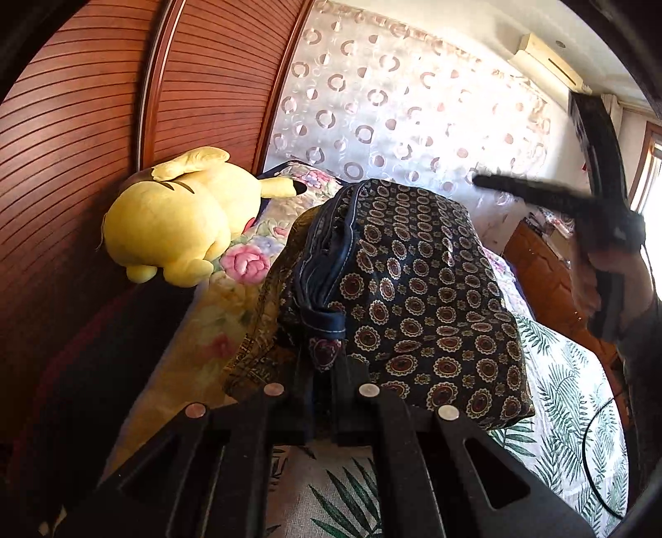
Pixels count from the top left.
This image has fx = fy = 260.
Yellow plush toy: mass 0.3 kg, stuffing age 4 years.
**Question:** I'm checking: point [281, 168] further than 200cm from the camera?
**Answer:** no

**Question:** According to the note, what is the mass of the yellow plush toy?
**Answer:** 0.3 kg

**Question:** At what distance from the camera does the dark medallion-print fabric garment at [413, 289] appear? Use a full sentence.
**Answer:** The camera is separated from the dark medallion-print fabric garment at [413, 289] by 15.1cm.

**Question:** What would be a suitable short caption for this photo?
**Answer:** A gripper handles patterned fabric on a bed beside a plush toy.

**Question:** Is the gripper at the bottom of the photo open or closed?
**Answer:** Nearly closed

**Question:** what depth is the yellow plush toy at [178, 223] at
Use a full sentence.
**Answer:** In this image, the depth of the yellow plush toy at [178, 223] is roughly 36.1cm.

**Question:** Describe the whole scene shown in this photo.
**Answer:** A black gripper reaches over a bed towards a bundle of dark, medallion-patterned fabric, with a yellow plush toy lying to the left beside reddish-brown wood panelling. A hand on the right holds another black device. Behind the bed are a pale curtain with a circle pattern and a wall-mounted air conditioner.

